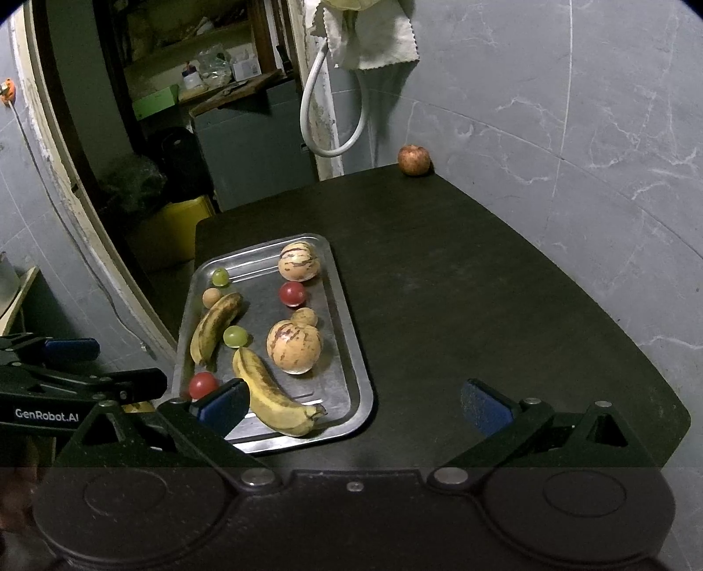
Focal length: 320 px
**is the grey marble wall seen at (571, 131) nearer to camera compared to the spot at (111, 281)
Reply YES or NO.**
YES

**Kindly provide the distance between the spot at (111, 281) and the red apple seen at (414, 160). (Unit: m)**
0.921 m

**The steel tray seen at (352, 374) and the dark table seen at (482, 285): how much farther off is the second one, in m?**
0.076 m

**Estimate the distance from the camera to the spot at (277, 24). (Unit: m)**
1.286 m

**What distance is the spot at (306, 33) from the camera at, in m?**
0.611 m

**Determine whether the spot at (496, 102) or the red apple seen at (414, 160) is closer to the camera.**
The spot at (496, 102)

